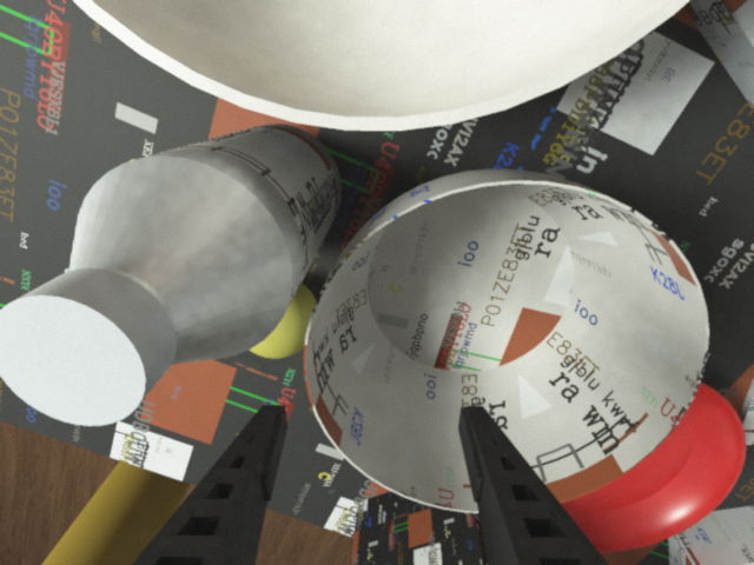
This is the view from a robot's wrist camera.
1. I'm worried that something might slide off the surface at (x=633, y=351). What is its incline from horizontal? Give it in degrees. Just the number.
80
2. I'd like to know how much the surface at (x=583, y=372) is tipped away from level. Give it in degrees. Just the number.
74
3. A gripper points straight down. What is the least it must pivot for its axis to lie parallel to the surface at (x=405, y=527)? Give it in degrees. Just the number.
0
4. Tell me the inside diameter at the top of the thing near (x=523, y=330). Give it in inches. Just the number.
5.9
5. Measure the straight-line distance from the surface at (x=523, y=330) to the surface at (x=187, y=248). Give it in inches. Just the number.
7.9
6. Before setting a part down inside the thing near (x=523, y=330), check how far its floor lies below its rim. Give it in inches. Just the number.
3.2
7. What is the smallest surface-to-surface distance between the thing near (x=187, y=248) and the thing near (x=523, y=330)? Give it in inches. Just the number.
0.3
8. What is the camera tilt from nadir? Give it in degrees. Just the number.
24
